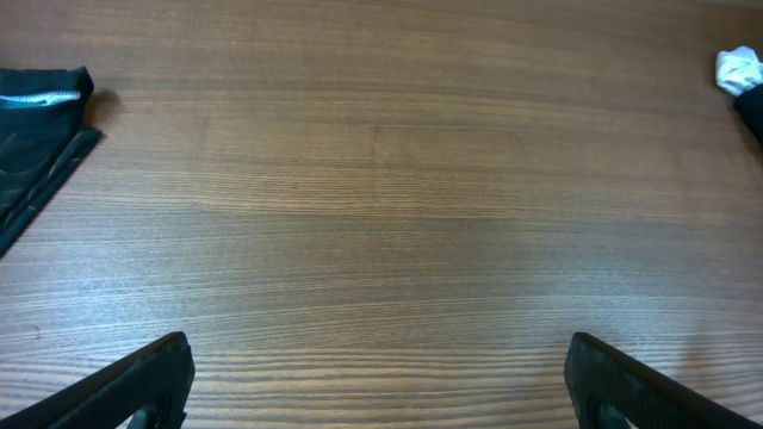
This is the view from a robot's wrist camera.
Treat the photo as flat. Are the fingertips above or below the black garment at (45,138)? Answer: below
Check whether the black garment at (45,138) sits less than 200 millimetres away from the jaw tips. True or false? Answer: false
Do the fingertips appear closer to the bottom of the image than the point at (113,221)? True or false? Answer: true
